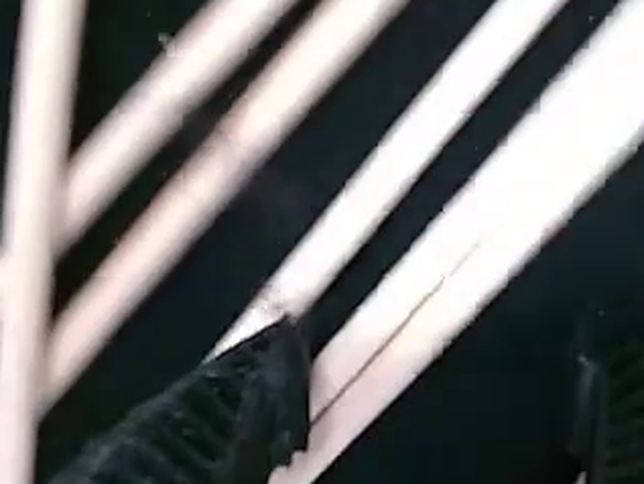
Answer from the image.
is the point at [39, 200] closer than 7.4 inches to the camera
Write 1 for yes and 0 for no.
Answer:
1
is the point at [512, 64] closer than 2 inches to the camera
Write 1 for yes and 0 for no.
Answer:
0
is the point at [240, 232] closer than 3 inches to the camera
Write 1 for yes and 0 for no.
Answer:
0
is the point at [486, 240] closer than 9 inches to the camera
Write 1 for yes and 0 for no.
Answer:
1
